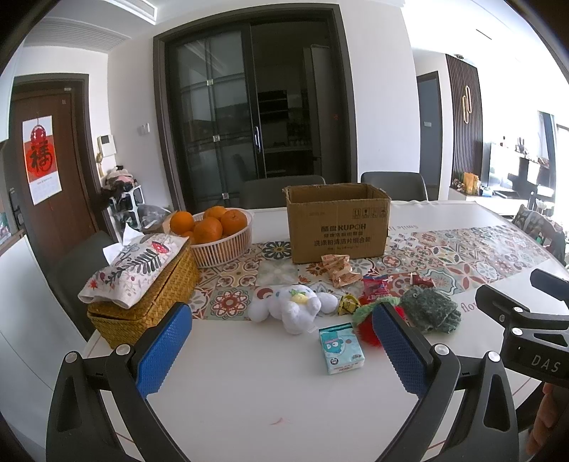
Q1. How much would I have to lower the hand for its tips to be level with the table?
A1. 202mm

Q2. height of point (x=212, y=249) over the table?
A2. 54mm

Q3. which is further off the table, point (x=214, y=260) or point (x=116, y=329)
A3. point (x=116, y=329)

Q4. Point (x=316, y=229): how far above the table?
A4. 89mm

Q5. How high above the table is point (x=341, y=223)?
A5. 101mm

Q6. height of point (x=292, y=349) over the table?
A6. 0mm

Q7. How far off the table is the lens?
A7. 295mm

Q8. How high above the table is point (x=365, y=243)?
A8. 45mm

